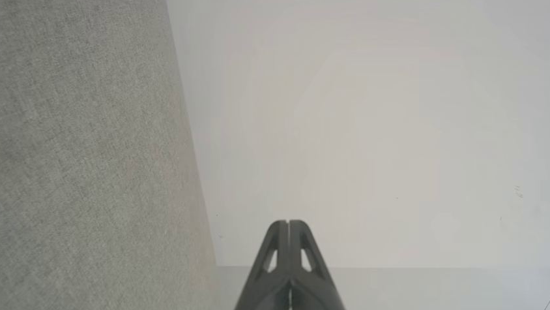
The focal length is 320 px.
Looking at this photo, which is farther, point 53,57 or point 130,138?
point 130,138

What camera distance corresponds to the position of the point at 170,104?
1.230 feet

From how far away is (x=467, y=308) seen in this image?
64.5 centimetres

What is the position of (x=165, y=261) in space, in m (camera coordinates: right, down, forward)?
(-0.108, 0.105, 0.309)

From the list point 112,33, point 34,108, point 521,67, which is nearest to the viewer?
point 34,108

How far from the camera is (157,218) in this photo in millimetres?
301

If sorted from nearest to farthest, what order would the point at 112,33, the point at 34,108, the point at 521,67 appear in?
the point at 34,108, the point at 112,33, the point at 521,67

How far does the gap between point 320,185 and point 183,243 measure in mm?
241

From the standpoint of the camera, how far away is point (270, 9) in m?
0.441

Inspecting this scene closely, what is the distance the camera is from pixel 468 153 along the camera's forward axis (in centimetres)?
46.0

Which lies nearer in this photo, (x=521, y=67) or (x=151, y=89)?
(x=151, y=89)

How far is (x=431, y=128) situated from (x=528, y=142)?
16.3cm

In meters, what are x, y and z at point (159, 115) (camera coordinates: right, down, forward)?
(-0.116, -0.039, 0.338)

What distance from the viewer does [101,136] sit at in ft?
0.742

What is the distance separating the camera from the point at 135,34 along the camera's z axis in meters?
0.298

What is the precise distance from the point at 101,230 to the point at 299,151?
0.329 meters

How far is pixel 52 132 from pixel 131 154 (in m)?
0.085

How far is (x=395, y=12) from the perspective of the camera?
0.422 metres

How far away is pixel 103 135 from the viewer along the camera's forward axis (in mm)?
229

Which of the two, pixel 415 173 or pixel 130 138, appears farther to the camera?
pixel 415 173

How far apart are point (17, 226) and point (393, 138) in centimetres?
43.4

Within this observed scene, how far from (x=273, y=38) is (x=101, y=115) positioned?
0.282 m

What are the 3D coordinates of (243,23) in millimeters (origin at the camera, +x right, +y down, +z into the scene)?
(-41, -172, 451)
